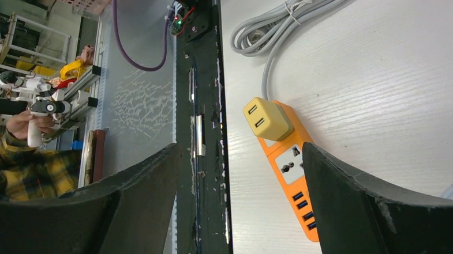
**Question:** Which edge of the orange plastic socket strip, right or left as the camera sees it, should a person grab to hold it at the end farthest from the gripper?
**Answer:** Right

**Question:** Seen from the wrist camera, if the orange plastic socket strip were carried over to a box held by the gripper, which way would the orange plastic socket strip move, left or right?
**Answer:** Left

**Question:** Treated as a south-up map, would the orange plastic socket strip lie to the south of the yellow plug?
**Answer:** No

